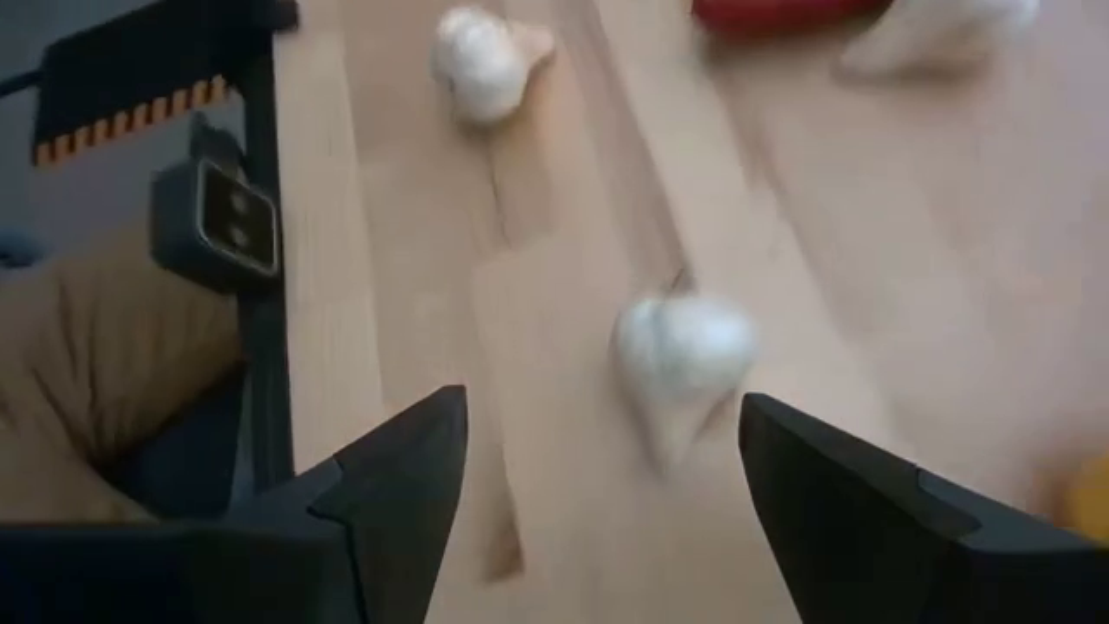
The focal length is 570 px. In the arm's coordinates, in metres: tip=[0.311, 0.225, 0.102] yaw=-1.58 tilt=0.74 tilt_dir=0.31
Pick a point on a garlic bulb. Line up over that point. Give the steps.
Garlic bulb: at (680, 352)
Going straight down, the gripper lands at: (669, 456)
Error right in the image ≈ 0.009 m
Error up in the image ≈ 0.028 m
Image right, in the arm's axes = (cos(yaw), sin(yaw)) = (cos(-1.58), sin(-1.58)) = (-0.009, -1.000)
Image up, in the arm's axes = (-sin(yaw), cos(yaw)) = (1.000, -0.009)
Move = error right * image right + error up * image up = 0.009 * (-0.009, -1.000) + 0.028 * (1.000, -0.009) = (0.028, -0.009) m
Target = tip + move = (0.311, 0.225) + (0.028, -0.009) = (0.339, 0.216) m
Distance to move = sqrt(0.028^2 + (-0.009)^2) = 0.029 m
Lined up to begin with (within 0.02 m)? 0.029 >= 0.02, so no
